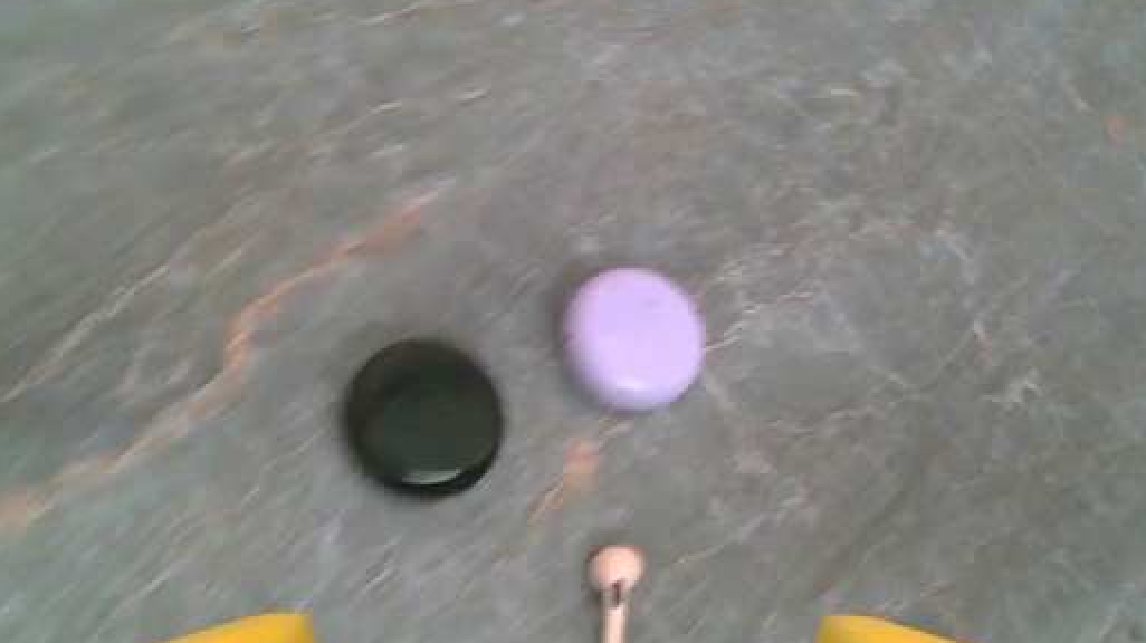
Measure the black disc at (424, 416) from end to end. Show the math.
True size ≈ 4.7 cm
Edge pixels: (424, 340), (424, 496)
Apparent size = 496 − 340 = 156 px
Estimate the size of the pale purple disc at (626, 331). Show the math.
True size ≈ 4.8 cm
Edge pixels: (583, 288), (685, 390)
Apparent size = √((685 − 583)² + (390 − 288)²) = 144 px
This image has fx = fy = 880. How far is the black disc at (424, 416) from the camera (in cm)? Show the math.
Distance from the camera = focal length × true size / apparent size = 880 × 4.7 / 156 = 26.5 cm
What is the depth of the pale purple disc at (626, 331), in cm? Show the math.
Distance from the camera = focal length × true size / apparent size = 880 × 4.8 / 144 = 29.3 cm
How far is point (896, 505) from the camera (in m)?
0.326
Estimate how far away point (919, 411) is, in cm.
34.5
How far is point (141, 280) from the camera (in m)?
0.262
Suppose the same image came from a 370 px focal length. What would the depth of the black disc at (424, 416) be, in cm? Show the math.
Distance from the camera = focal length × true size / apparent size = 370 × 4.7 / 156 = 11.1 cm
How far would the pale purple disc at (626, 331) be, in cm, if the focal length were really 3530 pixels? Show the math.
Distance from the camera = focal length × true size / apparent size = 3530 × 4.8 / 144 = 117.7 cm
